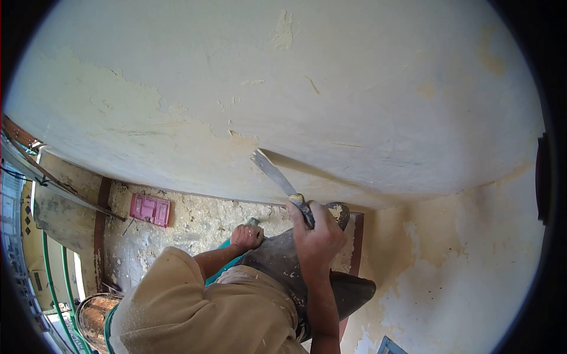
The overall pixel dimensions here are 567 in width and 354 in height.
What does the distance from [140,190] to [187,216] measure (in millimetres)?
427

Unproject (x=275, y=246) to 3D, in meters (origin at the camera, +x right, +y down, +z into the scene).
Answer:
(0.007, 0.197, 0.506)

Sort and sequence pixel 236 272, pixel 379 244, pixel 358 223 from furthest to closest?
pixel 358 223, pixel 379 244, pixel 236 272

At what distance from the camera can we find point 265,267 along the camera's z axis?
17.65 inches

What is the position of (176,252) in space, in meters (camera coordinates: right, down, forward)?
(-0.123, 0.094, 0.192)

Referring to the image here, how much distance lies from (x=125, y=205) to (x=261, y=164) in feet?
4.16

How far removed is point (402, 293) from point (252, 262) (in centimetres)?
54.8

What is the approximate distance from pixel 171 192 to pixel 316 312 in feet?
3.34

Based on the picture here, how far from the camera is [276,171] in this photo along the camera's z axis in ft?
0.86

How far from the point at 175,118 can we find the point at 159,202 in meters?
1.01

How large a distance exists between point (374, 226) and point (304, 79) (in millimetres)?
849

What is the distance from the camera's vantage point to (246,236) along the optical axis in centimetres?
54.3

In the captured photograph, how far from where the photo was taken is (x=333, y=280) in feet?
1.74

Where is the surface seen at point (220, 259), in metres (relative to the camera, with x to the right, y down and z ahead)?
(-0.129, 0.199, 0.403)

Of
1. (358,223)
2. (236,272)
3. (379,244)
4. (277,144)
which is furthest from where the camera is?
(358,223)

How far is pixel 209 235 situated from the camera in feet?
3.13

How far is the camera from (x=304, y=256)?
0.854 ft

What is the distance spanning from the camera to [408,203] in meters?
0.52

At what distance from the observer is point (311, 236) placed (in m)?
0.25

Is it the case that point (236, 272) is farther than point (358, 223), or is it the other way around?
point (358, 223)

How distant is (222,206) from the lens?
997 millimetres

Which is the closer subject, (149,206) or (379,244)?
(379,244)
